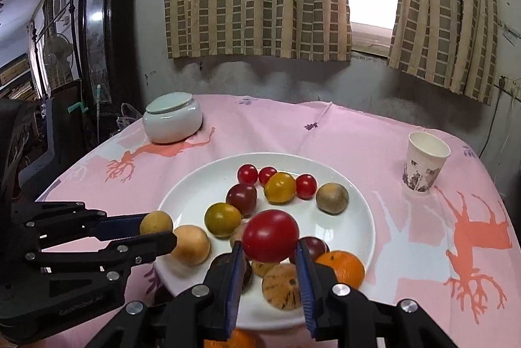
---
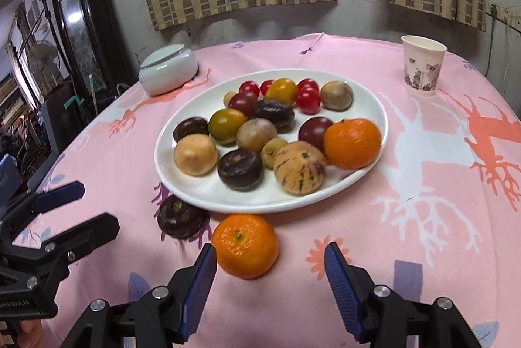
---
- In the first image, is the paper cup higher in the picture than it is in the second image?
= no
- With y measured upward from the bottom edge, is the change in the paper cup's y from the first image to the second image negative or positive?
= positive
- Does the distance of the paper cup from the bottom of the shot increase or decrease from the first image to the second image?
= increase
